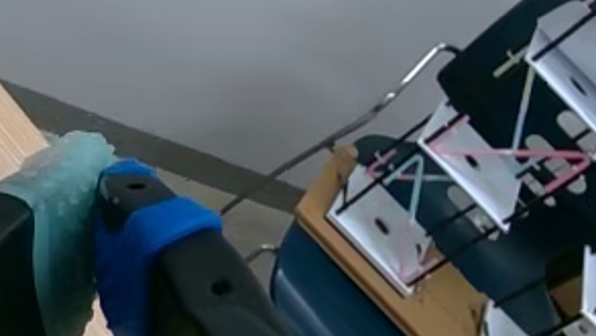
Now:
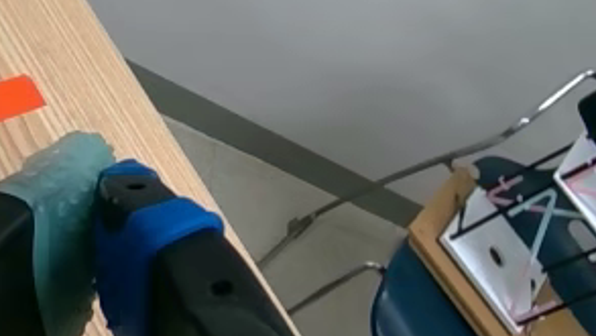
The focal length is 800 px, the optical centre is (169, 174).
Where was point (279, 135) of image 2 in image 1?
[172, 142]
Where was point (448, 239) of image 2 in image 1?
[334, 214]
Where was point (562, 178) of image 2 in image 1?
[425, 142]
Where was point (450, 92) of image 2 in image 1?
[326, 81]
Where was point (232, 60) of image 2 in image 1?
[116, 73]
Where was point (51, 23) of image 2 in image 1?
out of view
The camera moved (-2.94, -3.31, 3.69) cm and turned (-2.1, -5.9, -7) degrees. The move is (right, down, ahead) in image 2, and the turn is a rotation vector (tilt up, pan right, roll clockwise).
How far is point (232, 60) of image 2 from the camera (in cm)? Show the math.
Match in image 1: (116, 73)
Lens distortion: small
Without the rotation = (116, 73) rotated by (2.1, 5.9, 7) degrees = (213, 42)
Disparity in x = 213 - 232 = -19 px
Pixels from centre = 213 - 169 = 44 px
Depth = (focal length * move right - pixels from centre * move ahead) / disparity = (800 * (-2.94) - 44 * 3.69) / (-19) = (-2352 - 162.36) / (-19) = -2514.36 / (-19) = 132.3 cm
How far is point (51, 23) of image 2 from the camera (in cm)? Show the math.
Match in image 1: out of view, so can't triangulate
Depth by eye ≈ 44.8 cm
